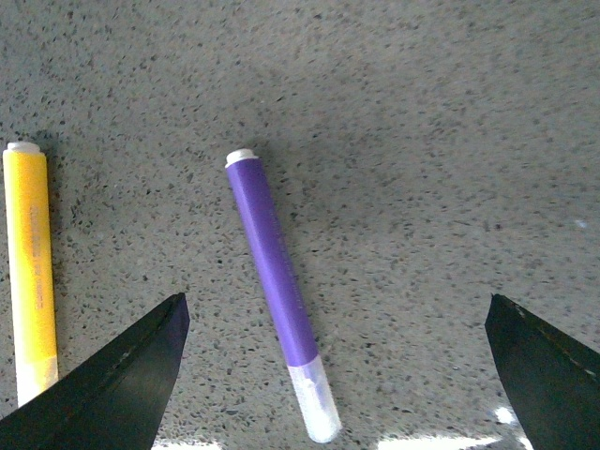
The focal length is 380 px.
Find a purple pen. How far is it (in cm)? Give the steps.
Location: (245, 168)
Edge pixels: (267, 301), (299, 291)
Size in the image = sqrt((299 - 267)^2 + (301 - 291)^2) = 34 px
Real size ≈ 1.4 cm
Depth = focal length * real size / size in the image = 380 * 1.4 / 34 = 15.6 cm
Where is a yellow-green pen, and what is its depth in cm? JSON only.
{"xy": [25, 172], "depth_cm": 15.9}
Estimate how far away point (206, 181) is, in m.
0.17
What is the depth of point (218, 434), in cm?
16.7
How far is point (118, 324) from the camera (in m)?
0.17
